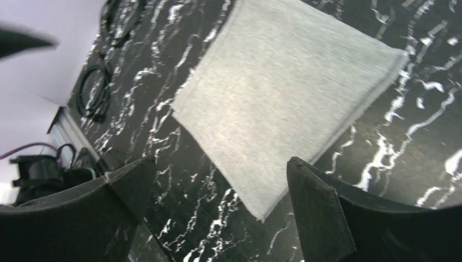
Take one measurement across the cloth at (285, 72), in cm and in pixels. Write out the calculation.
Real size ≈ 26.0 cm
Endpoints: (208, 155), (335, 19)
Apparent size = sqrt((335 - 208)^2 + (155 - 19)^2) = 186 px
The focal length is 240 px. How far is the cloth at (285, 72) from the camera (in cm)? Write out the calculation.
Depth = focal length * real size / apparent size = 240 * 26.0 / 186 = 33.5 cm
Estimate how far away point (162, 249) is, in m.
0.40
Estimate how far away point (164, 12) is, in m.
0.49
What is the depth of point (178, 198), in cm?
39.9
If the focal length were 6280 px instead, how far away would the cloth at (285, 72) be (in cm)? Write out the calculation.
Depth = focal length * real size / apparent size = 6280 * 26.0 / 186 = 877.8 cm
